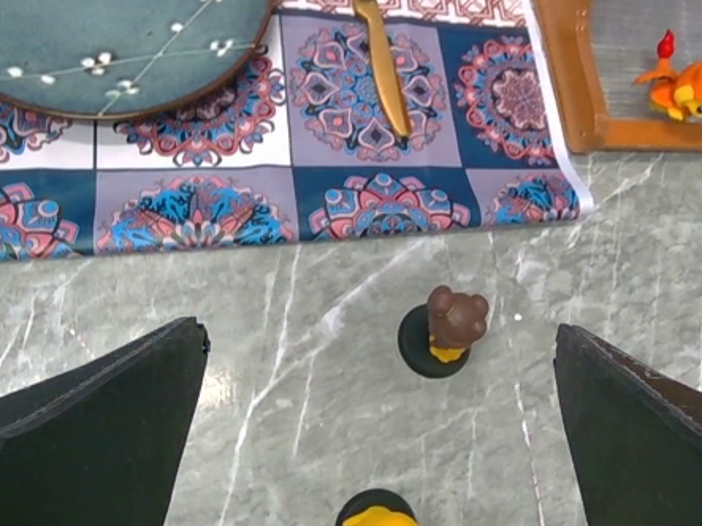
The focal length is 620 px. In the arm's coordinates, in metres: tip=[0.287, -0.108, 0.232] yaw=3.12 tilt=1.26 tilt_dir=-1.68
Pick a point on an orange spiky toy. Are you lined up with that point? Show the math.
Orange spiky toy: pixel (696, 92)
Where the gripper would land if lowered vertically: (289, 428)
Gap right in the image: about 0.247 m
Gap up in the image: about 0.220 m
Image right, in the arm's axes = (cos(yaw), sin(yaw)) = (cos(3.12), sin(3.12)) = (-1.000, 0.022)
Image up, in the arm's axes = (-sin(yaw), cos(yaw)) = (-0.022, -1.000)
Move = gap right * image right + gap up * image up = 0.247 * (-1.000, 0.022) + 0.220 * (-0.022, -1.000) = (-0.252, -0.215) m
Goal = tip + move = (0.287, -0.108) + (-0.252, -0.215) = (0.035, -0.323) m
Length of the move = sqrt((-0.252)^2 + (-0.215)^2) = 0.331 m
Lined up (within 0.02 m)? 0.331 >= 0.02, so no
